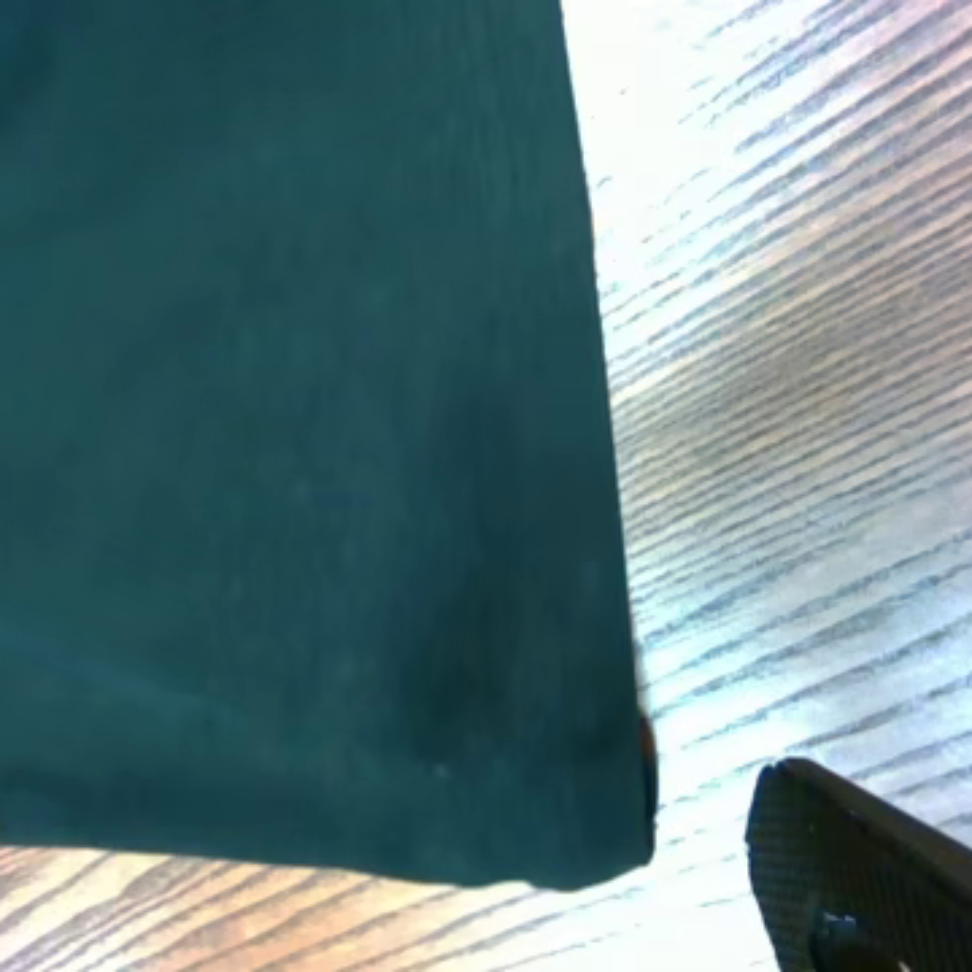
Left/right offset of the cloth near (66, 454) with respect to the end effector in cm? Answer: left: 8 centimetres
How far forward of the tool tip is the cloth near (66, 454), along the tool axis in cm? Answer: 14 centimetres
